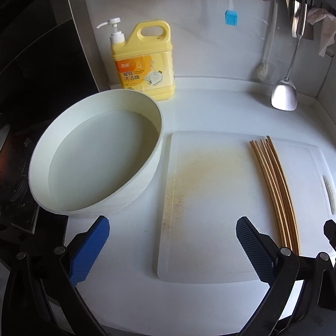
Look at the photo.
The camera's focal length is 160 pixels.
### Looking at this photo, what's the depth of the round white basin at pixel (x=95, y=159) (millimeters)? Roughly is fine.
roughly 287 mm

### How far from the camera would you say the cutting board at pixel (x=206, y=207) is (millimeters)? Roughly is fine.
roughly 233 mm

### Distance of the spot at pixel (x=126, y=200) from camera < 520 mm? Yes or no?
yes

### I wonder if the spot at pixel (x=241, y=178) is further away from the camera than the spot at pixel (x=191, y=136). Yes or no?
no

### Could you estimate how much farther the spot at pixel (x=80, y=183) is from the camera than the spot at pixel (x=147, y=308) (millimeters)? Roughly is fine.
roughly 100 mm

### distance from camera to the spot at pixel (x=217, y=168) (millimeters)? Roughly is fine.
roughly 267 mm

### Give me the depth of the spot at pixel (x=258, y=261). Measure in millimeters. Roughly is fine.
roughly 68 mm

